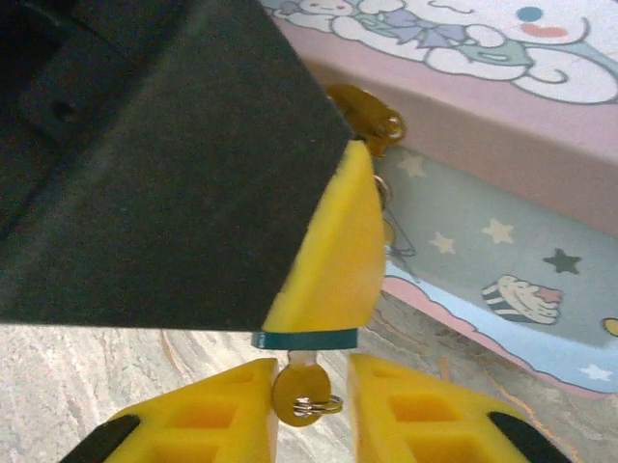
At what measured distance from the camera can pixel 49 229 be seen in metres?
0.04

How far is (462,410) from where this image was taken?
0.07 meters

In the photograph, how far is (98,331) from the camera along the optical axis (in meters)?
0.20

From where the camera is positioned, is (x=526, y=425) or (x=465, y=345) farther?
(x=465, y=345)

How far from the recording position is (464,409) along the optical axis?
6.6 cm

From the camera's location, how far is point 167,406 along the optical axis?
6.8 cm

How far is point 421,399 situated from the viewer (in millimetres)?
72

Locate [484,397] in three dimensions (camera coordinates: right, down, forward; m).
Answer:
(0.032, 0.031, 0.068)

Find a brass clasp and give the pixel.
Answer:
(372,116)

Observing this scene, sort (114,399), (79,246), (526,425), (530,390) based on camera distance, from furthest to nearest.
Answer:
(114,399), (530,390), (526,425), (79,246)

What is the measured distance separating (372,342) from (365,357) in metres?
0.08

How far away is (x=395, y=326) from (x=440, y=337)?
0.02m

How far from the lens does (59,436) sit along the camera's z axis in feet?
0.60

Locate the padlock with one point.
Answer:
(297, 386)

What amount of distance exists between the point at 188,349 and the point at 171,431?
131mm

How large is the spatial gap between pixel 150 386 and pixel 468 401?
16.2 centimetres

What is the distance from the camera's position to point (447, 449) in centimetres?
6.0

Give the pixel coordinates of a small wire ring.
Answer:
(329,403)

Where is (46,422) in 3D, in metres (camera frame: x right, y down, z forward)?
(-0.133, 0.097, 0.188)

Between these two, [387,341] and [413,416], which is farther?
[387,341]
